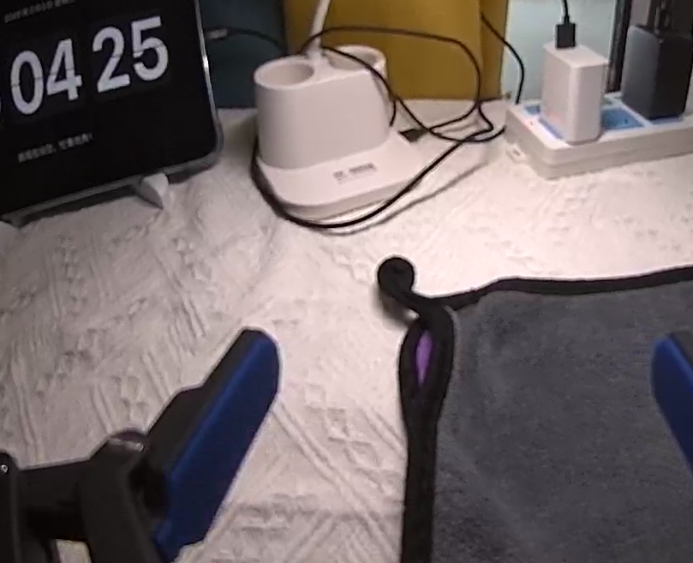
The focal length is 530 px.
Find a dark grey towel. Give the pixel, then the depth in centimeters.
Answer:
[585,459], 17.3 centimeters

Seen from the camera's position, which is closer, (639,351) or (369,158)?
(639,351)

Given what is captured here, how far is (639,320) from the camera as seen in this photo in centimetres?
21.8

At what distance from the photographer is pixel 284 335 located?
253 millimetres

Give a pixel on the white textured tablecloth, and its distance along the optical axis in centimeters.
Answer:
(122, 331), 26.0 centimeters

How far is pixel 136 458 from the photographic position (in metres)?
0.08

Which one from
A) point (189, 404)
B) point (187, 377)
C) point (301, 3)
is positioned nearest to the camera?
point (189, 404)

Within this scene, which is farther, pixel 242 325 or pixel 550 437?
pixel 242 325

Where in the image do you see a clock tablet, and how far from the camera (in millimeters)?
[62,91], 320 millimeters

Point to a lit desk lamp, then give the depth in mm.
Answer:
(328,125), 333 mm

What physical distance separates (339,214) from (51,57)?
24.2cm

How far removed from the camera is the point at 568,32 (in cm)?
29.1

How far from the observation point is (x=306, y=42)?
32.6 cm

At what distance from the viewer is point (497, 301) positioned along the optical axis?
0.764ft

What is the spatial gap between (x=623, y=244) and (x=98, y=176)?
0.35 meters

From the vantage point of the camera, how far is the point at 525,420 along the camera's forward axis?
0.19 m

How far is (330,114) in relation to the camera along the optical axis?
32.8cm

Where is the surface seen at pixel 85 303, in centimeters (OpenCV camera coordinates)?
(-15.2, 1.8, 27.8)

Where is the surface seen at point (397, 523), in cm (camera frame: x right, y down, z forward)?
(1.4, 8.9, 17.8)

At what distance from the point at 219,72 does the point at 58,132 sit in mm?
143

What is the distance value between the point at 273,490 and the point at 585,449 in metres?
0.12
